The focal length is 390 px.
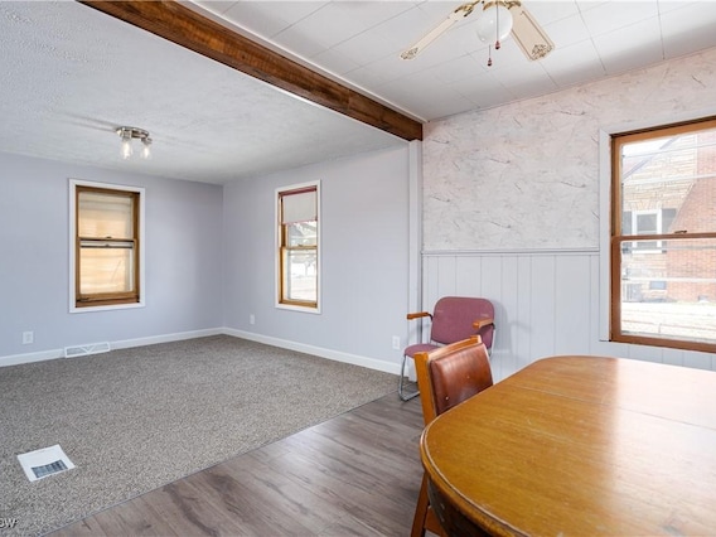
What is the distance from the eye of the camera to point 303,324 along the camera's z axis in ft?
16.2

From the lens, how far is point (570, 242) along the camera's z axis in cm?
294

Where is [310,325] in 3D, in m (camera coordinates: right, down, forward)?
(-0.58, 0.71, 4.83)

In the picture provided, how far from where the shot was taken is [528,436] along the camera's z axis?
3.23 feet

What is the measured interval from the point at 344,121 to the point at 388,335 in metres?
2.13

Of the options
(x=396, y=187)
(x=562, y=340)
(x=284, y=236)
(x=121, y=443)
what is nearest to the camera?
(x=121, y=443)

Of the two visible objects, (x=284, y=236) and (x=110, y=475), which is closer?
(x=110, y=475)

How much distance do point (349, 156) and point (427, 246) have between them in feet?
4.74

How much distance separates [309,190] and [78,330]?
3.24 meters

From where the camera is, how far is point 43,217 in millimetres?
4376

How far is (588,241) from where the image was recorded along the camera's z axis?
287 cm

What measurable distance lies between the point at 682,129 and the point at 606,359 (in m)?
1.85

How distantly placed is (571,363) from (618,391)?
1.16ft

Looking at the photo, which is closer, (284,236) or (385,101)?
(385,101)

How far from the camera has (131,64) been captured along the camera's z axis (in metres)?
2.37

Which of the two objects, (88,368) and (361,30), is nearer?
(361,30)

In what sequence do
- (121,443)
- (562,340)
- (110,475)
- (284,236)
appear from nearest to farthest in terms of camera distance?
(110,475), (121,443), (562,340), (284,236)

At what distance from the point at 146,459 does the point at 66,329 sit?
322 centimetres

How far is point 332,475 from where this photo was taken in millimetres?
2099

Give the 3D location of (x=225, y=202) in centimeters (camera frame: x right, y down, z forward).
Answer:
(-206, -102, 605)

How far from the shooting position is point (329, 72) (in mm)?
2625

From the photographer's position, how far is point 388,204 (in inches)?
160

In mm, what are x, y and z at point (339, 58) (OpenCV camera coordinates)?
(-115, -1304, 2443)
